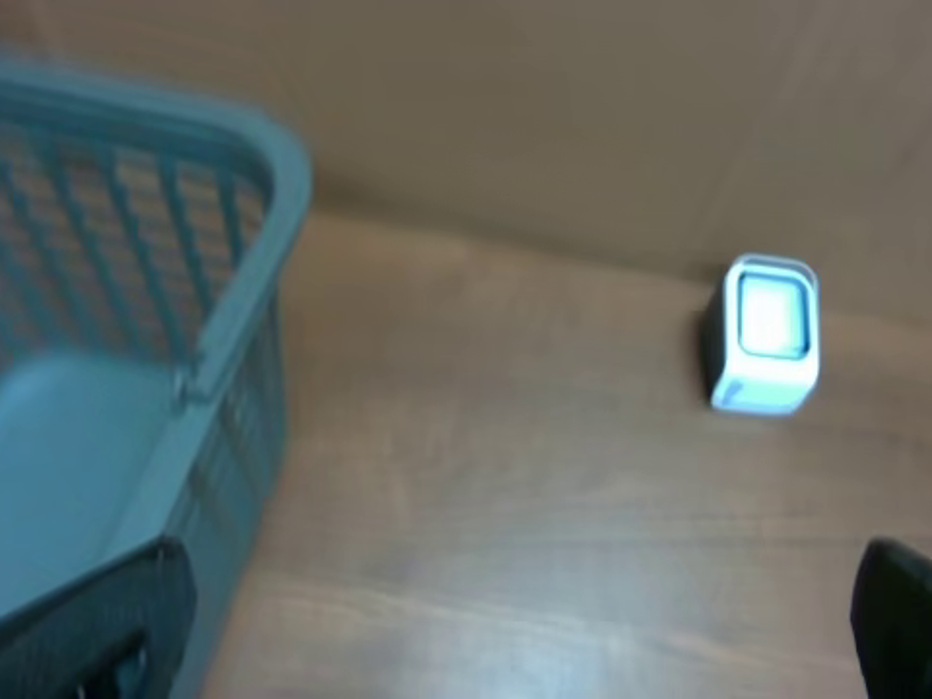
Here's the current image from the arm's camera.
How far does the basket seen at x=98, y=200 sit to either side of the jaws?
Roughly 25.3 centimeters left.
how far is the basket in front of gripper along the direction its pointing
Roughly 30.9 centimeters ahead of the tips.
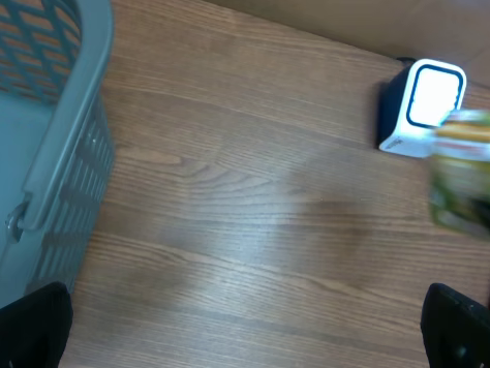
How far does the green packet sit to either side of the jaws?
Roughly 20.1 centimeters right.
how far is the green packet in front of gripper along the direction its pointing
Roughly 20.0 centimeters ahead of the tips.
